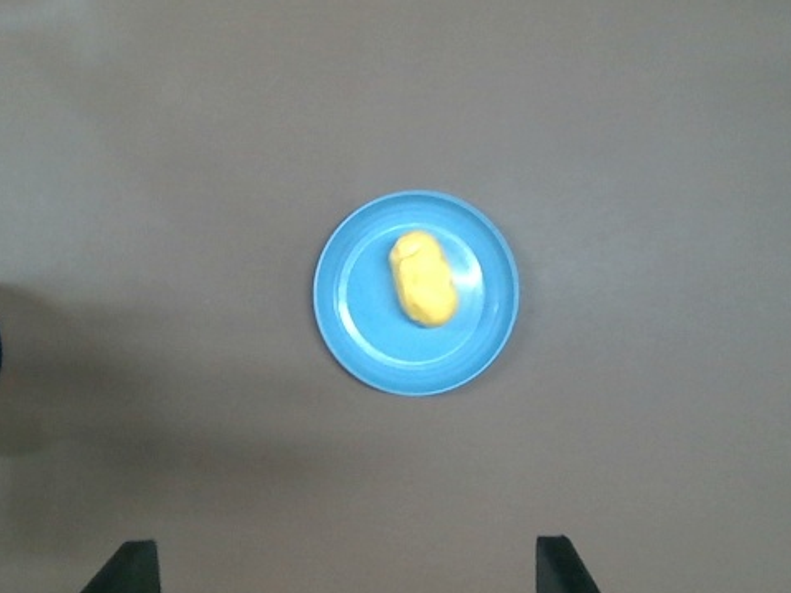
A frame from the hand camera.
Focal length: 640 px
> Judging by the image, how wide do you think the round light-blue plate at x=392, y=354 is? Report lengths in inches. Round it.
It measures about 8 inches.
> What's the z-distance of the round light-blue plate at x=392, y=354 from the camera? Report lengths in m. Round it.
That's 0.63 meters.
